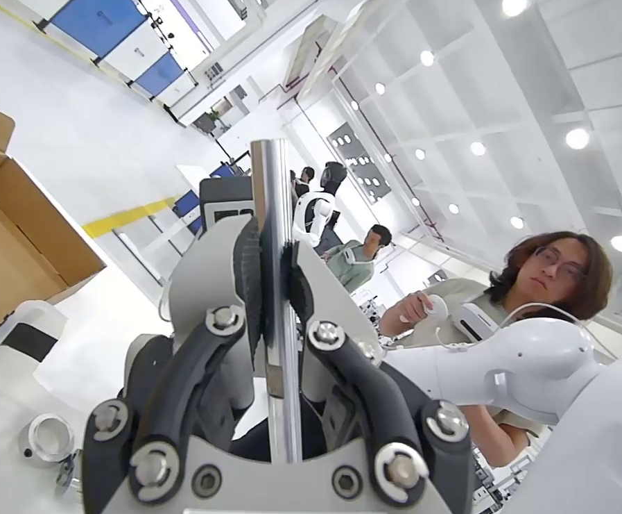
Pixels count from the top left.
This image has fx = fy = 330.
Question: Estimate, in the real 3D scene, the distance from the rod @ <270, 189> to pixel <19, 344>. [metres]
Answer: About 0.33 m.

Question: The rod @ <270, 189> is how far from the camera, in metres?
Answer: About 0.12 m.

Question: How much deeper does pixel <328, 126> sit in the image than pixel <395, 58>, in metres?
Answer: About 1.72 m.

Question: How far away from the viewer does pixel <19, 344> sit, in metres?
Answer: About 0.28 m.

Question: does the camera sit more than 2 m from pixel <580, 199>
Answer: Yep.

Question: Between pixel <175, 142> and pixel <320, 114>, which is further from where the shot was taken?
Answer: Pixel <320, 114>.

Question: What depth does the camera see pixel <398, 197> at, in metres?
Answer: About 7.01 m.

Question: distance from pixel <328, 126> to pixel <580, 199>, in metres?
Answer: About 4.37 m.

